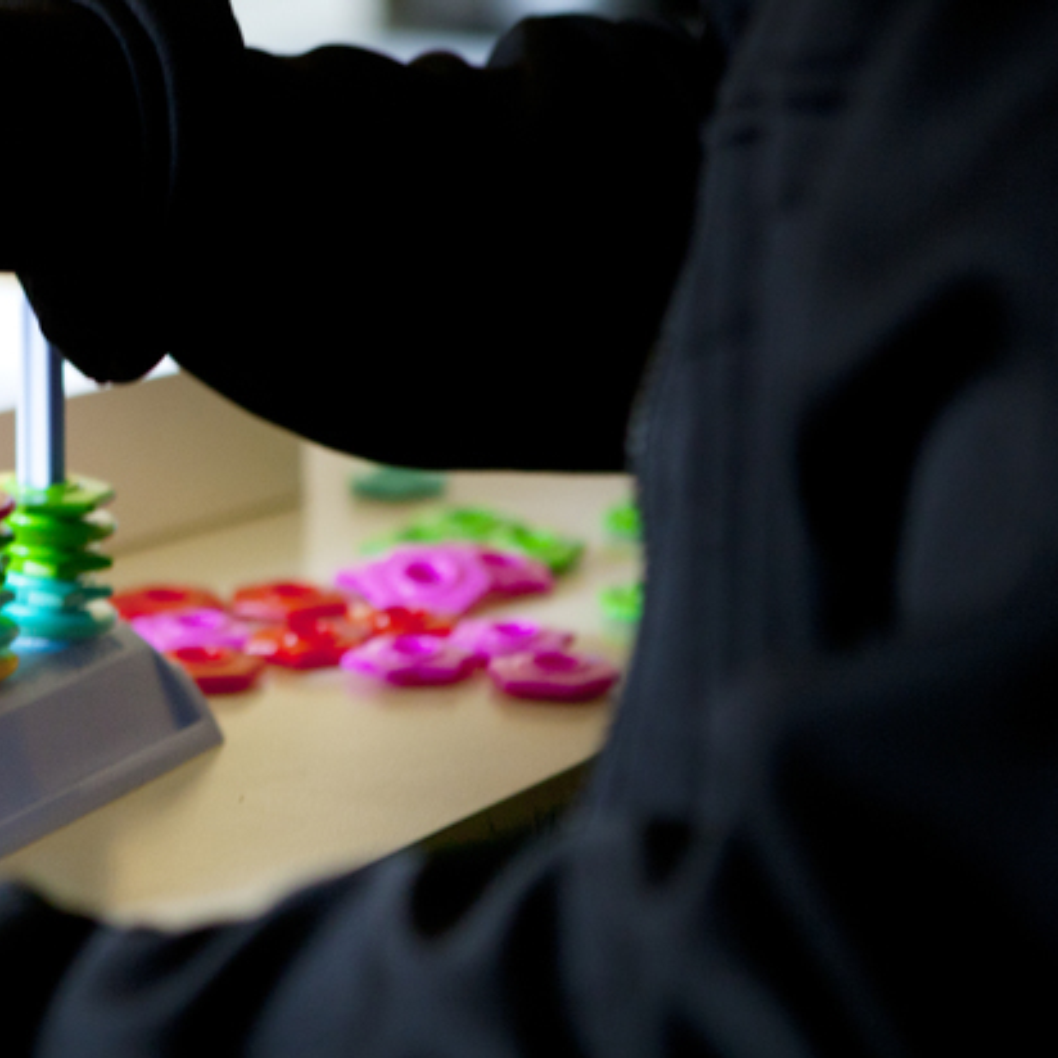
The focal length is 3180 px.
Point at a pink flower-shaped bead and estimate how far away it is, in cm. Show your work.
Pixel: (409, 661)
Opposite edges: (342, 658), (473, 661)
Apparent size = √((473 - 342)² + (661 - 658)²) = 131 px
Actual size ≈ 3.8 cm
Distance from the camera = focal length · actual size / apparent size = 3180 · 3.8 / 131 = 92.2 cm
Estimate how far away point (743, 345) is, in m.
0.544
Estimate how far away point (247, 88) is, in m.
0.801
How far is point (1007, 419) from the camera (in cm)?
49.1
